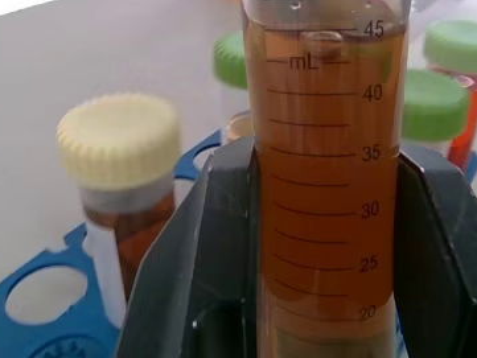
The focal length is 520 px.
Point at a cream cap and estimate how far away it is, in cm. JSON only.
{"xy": [116, 139], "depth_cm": 14.5}
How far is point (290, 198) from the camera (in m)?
0.083
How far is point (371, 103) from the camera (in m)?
0.077
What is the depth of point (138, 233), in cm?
15.8
